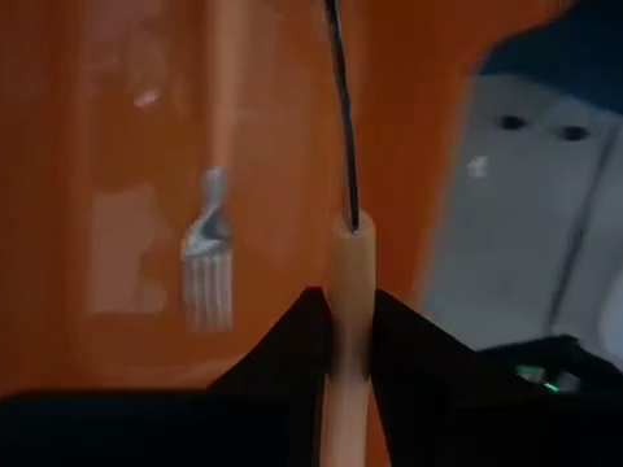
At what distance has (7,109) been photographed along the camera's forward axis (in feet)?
0.603

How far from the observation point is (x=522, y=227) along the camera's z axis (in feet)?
1.271

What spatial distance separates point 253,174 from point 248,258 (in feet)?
0.171

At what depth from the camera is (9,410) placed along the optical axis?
33mm

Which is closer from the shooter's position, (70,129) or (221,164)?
(70,129)

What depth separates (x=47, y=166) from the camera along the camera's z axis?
0.645 ft

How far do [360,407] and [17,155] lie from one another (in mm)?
188

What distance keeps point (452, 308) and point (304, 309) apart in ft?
1.019

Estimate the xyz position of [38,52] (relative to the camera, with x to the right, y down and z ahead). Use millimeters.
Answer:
(-120, -79, 183)

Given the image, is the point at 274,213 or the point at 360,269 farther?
the point at 274,213

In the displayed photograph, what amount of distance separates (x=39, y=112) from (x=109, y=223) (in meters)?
0.060

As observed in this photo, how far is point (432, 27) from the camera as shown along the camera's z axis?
8.36 inches

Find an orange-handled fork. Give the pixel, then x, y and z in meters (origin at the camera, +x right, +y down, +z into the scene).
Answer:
[348,247], at (0.008, 0.003, 0.088)

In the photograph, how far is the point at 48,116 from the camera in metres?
0.191

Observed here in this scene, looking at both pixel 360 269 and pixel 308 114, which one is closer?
pixel 360 269

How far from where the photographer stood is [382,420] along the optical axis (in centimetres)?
8.6

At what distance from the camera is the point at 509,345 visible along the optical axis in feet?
1.423

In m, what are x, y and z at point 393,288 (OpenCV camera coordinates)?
(0.048, 0.032, 0.243)
